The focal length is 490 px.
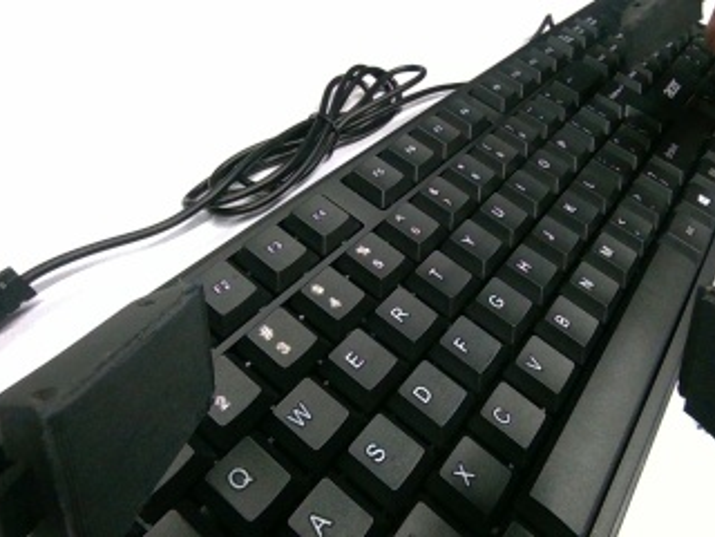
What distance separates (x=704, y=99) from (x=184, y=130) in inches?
10.24

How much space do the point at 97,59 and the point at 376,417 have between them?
21.2 centimetres

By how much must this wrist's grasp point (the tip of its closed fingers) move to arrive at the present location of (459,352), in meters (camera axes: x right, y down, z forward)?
(0.007, 0.015, 0.017)

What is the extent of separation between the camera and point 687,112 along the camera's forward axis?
0.23 meters

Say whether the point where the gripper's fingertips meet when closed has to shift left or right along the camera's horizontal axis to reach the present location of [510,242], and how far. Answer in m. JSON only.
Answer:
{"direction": "right", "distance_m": 0.032}

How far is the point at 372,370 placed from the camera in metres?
0.12

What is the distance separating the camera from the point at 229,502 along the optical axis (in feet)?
0.34

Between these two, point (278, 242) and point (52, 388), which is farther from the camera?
point (278, 242)

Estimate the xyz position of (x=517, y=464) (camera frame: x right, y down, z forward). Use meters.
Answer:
(0.039, 0.048, 0.115)

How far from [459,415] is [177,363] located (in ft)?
0.23

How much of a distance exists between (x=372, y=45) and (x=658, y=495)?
9.66 inches

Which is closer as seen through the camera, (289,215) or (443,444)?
(443,444)

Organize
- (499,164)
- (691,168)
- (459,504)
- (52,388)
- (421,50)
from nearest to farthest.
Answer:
(52,388) < (459,504) < (499,164) < (691,168) < (421,50)

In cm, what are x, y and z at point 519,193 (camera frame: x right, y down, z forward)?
(5.9, -2.7, 17.2)

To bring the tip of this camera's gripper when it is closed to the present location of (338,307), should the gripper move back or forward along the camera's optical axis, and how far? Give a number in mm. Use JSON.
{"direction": "forward", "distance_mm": 21}

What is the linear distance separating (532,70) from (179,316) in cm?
21.1

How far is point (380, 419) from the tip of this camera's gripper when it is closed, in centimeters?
3.2

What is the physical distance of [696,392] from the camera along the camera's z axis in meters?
0.08

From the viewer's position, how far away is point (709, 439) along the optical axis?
139 mm

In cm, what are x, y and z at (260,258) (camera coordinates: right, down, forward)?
(-2.7, -0.3, 14.0)

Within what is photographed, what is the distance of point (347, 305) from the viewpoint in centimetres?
13.3

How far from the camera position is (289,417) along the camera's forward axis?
0.11 metres

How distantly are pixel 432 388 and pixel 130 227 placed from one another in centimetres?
11.6

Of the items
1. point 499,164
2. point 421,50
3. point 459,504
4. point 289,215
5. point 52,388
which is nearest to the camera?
point 52,388

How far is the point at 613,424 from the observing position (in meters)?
0.12

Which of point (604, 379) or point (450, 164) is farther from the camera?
point (450, 164)

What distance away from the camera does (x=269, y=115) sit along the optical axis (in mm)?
218
